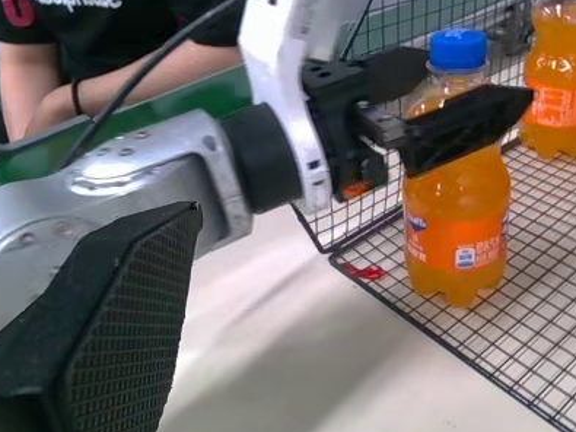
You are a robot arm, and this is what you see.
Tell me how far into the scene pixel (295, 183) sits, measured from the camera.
It's about 239 mm away.

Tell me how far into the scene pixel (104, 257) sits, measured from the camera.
It's about 78 mm away.

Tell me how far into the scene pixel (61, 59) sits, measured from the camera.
It's about 933 mm away.

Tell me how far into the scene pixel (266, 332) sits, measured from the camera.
It's about 351 mm away.

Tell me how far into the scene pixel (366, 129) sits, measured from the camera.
It's about 240 mm away.

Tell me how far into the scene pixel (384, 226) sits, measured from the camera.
It's about 415 mm away.

